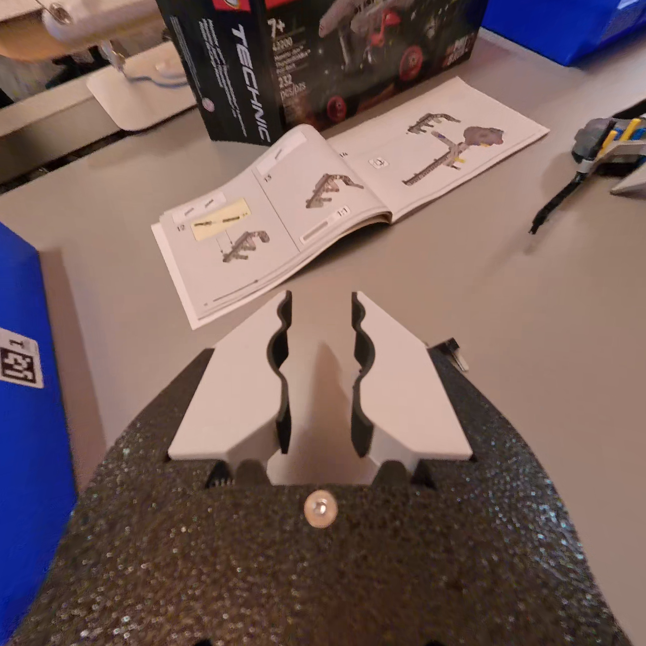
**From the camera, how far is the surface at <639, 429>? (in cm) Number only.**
16.5

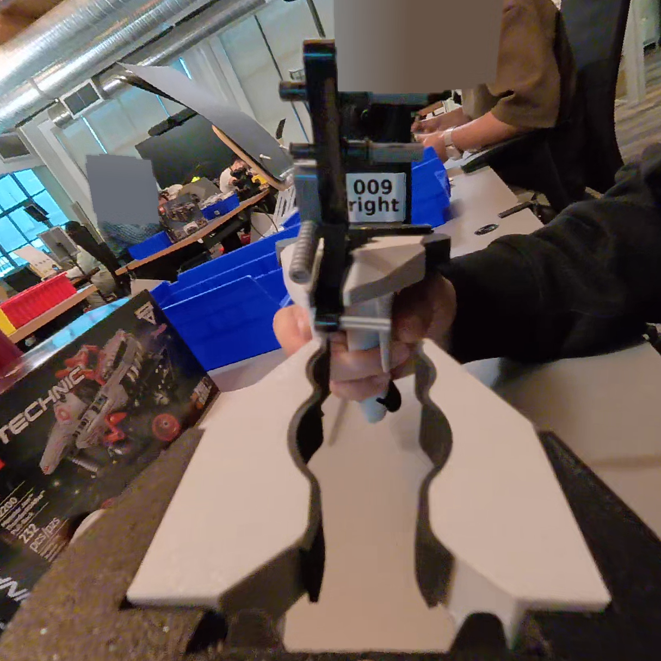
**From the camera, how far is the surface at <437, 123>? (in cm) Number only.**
128.4

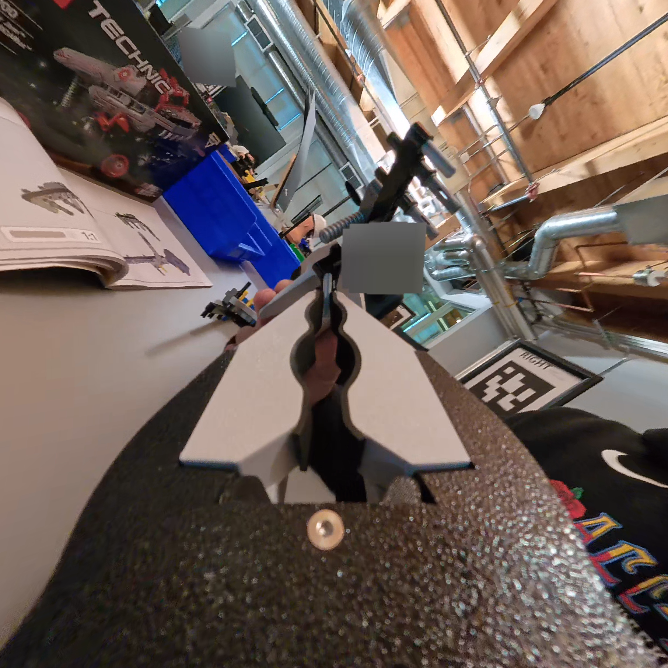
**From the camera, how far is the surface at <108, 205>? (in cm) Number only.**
28.9

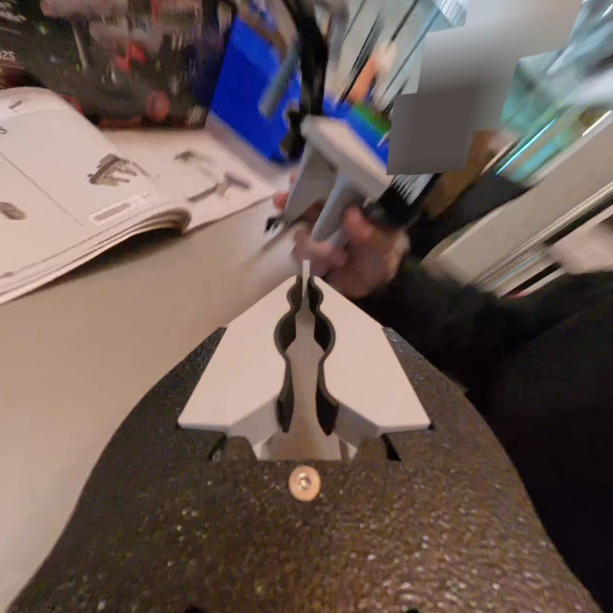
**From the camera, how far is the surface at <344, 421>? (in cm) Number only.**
6.9

